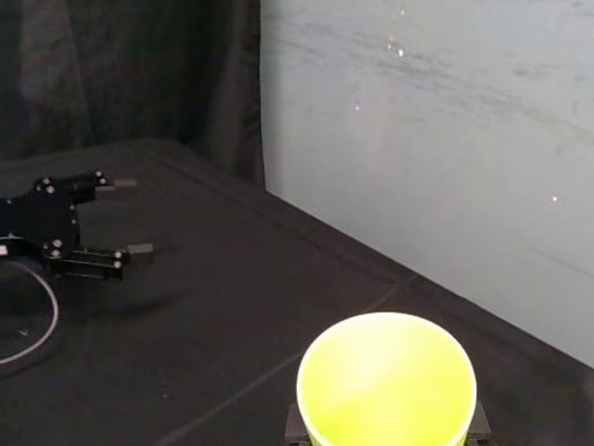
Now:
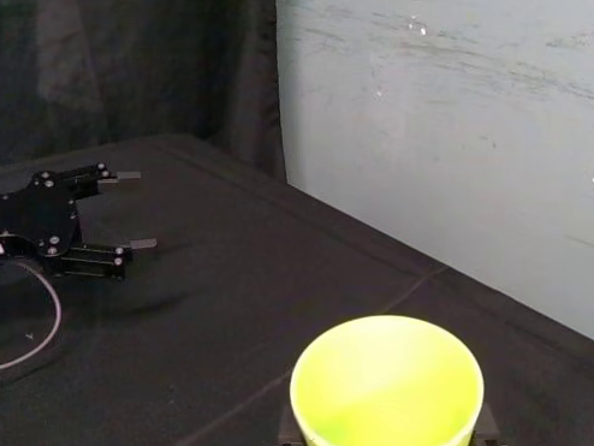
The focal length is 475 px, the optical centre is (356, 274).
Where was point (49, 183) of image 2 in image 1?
[51, 189]
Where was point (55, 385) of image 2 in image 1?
[52, 379]
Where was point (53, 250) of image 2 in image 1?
[56, 253]
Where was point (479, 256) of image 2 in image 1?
[448, 265]
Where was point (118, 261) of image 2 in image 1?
[117, 264]
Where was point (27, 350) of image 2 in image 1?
[24, 346]
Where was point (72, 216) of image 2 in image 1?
[73, 221]
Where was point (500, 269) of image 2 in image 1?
[468, 278]
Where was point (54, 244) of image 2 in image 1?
[57, 247]
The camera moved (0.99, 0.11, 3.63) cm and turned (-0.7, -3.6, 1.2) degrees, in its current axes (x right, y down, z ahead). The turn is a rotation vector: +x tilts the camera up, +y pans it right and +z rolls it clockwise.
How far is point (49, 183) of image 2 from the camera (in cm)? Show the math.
Same point in image 1: (51, 189)
Lens distortion: small
Without the rotation = (51, 189) rotated by (0.7, 3.6, -1.2) degrees = (89, 192)
Shift in x = 89 - 49 = 40 px
Pixels from centre = 89 - 356 = -267 px
Depth = (focal length * move right - pixels from centre * move ahead) / shift = (475 * 0.99 - (-267) * 3.63) / 40 = (470.25 - (-969.21)) / 40 = 1439.46 / 40 = 36.0 cm
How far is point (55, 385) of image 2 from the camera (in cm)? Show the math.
Same point in image 1: (52, 379)
Lens distortion: small
Without the rotation = (52, 379) rotated by (0.7, 3.6, -1.2) degrees = (95, 375)
Shift in x = 95 - 55 = 40 px
Pixels from centre = 95 - 356 = -261 px
Depth = (focal length * move right - pixels from centre * move ahead) / shift = (475 * 0.99 - (-261) * 3.63) / 40 = (470.25 - (-947.43)) / 40 = 1417.68 / 40 = 35.4 cm
